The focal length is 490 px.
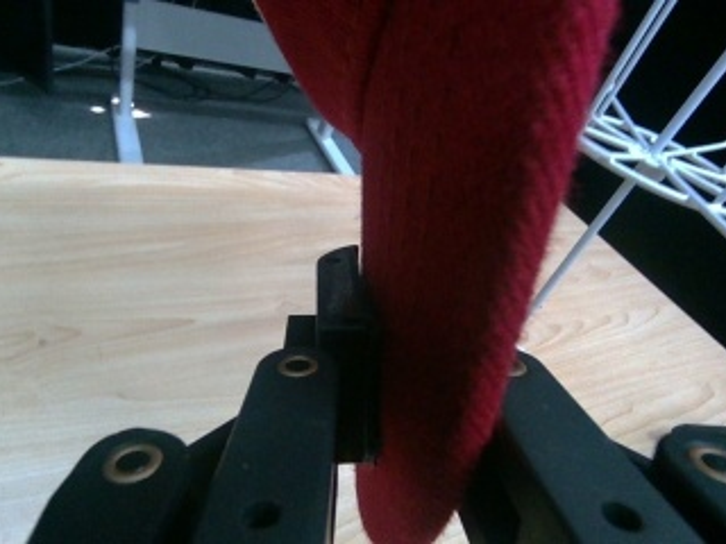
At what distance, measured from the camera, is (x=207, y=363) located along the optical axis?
31.3 cm

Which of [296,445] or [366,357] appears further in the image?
[366,357]

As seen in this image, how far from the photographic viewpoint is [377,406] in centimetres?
8.6

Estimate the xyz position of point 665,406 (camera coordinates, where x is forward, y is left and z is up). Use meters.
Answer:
(0.459, -0.270, -0.121)

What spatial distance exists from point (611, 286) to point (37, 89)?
1.712 metres

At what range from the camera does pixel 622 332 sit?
529 mm

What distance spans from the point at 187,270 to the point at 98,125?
1376 mm

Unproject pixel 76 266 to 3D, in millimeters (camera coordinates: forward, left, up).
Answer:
(331, 202, 4)

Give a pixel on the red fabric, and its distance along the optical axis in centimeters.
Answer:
[466,227], 5.9 centimeters

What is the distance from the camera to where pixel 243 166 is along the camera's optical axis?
157.9 cm

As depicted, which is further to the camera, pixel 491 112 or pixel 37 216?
pixel 37 216

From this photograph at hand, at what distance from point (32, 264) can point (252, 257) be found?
0.522 feet

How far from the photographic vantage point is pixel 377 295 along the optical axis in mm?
84

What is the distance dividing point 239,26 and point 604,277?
4.501 feet

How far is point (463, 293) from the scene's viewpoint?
6.2cm

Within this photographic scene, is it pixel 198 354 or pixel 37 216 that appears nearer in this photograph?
pixel 198 354

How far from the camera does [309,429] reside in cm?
6.0

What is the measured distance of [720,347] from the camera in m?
0.576
